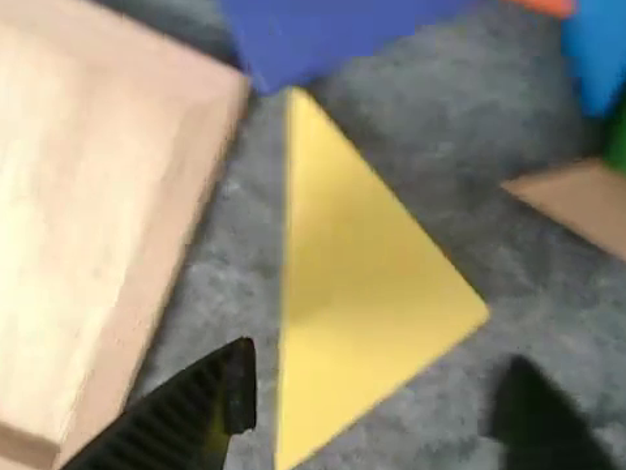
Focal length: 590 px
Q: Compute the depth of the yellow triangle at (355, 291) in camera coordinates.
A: Close to 5.5 in.
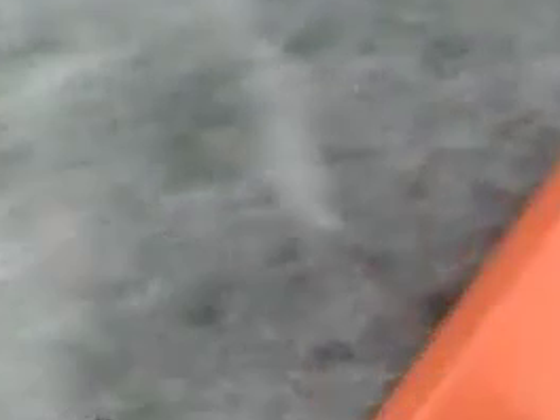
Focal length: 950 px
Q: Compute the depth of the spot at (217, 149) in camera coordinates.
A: Close to 4.6 in.
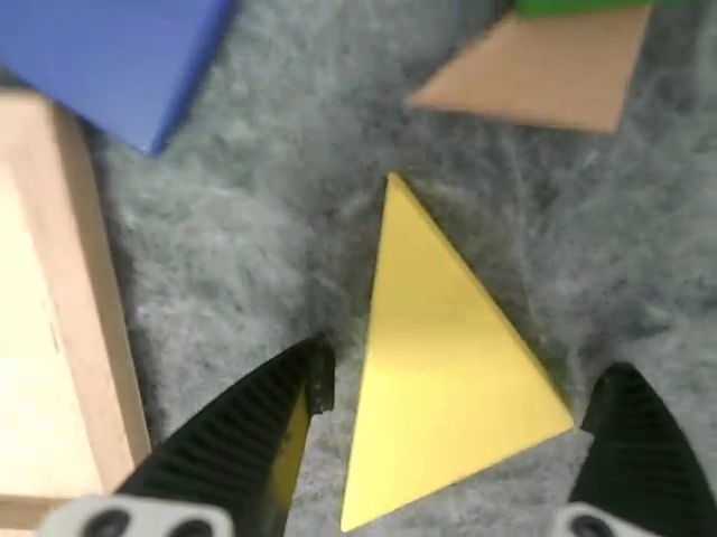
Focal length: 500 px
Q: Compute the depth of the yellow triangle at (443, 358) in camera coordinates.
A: Close to 4.3 in.
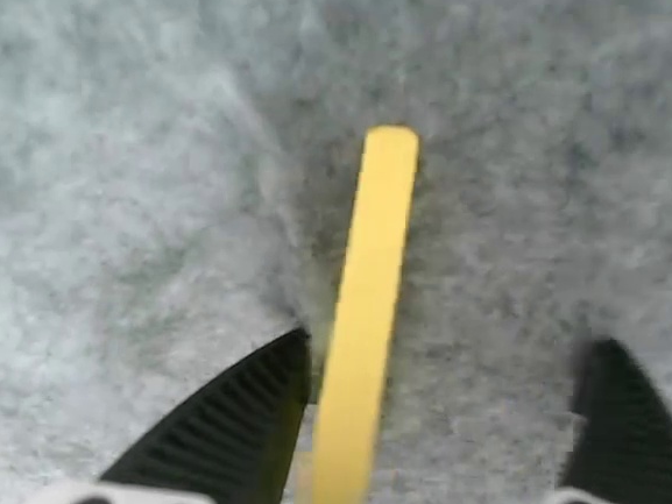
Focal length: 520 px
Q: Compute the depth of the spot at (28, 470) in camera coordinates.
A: Close to 6.1 in.
